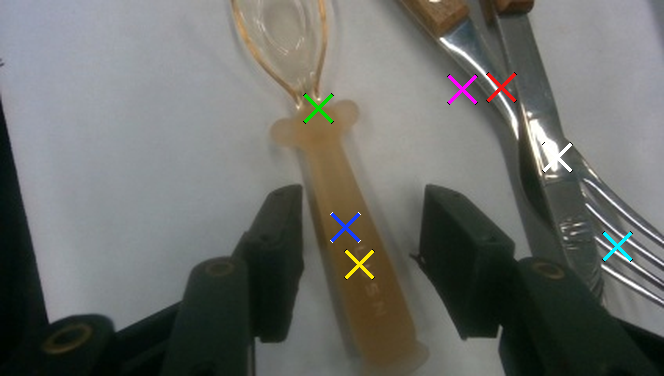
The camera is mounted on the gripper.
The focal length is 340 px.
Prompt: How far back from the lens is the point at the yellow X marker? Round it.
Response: 0.10 m

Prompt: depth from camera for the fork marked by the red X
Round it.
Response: 0.11 m

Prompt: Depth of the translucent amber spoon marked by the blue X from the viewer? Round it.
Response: 0.10 m

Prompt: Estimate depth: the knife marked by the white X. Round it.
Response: 0.11 m

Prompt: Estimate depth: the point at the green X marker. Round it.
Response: 0.11 m

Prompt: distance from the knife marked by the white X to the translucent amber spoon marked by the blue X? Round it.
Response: 0.07 m

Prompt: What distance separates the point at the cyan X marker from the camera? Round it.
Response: 0.11 m

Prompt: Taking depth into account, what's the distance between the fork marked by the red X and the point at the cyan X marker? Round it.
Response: 0.07 m

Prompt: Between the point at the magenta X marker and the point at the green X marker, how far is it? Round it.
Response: 0.05 m

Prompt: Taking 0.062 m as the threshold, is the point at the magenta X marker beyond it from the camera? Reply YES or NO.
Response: YES

